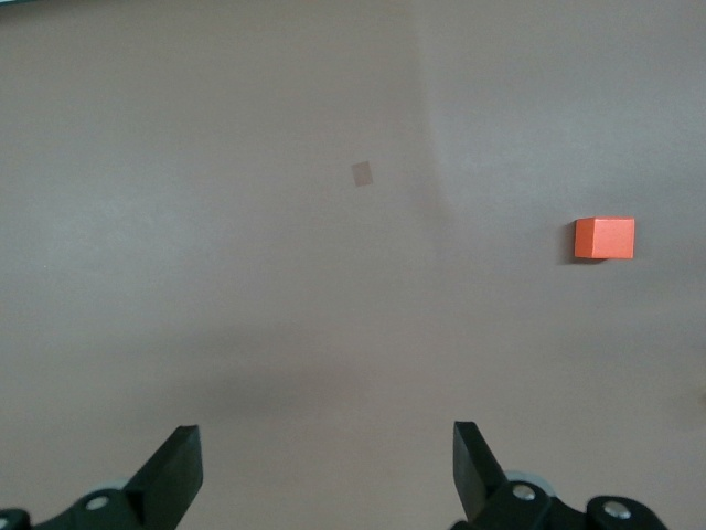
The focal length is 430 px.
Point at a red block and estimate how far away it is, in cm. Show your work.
Position in the image: (603, 237)
Edges: (604, 216), (604, 257)
Apparent span = 257 - 216 = 41 px
Physical span ≈ 4.9 cm
Depth = focal length × physical span / apparent span = 430 × 4.9 / 41 = 51.4 cm
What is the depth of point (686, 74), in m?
0.531
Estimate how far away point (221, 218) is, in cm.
57.0
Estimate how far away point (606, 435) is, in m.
0.569
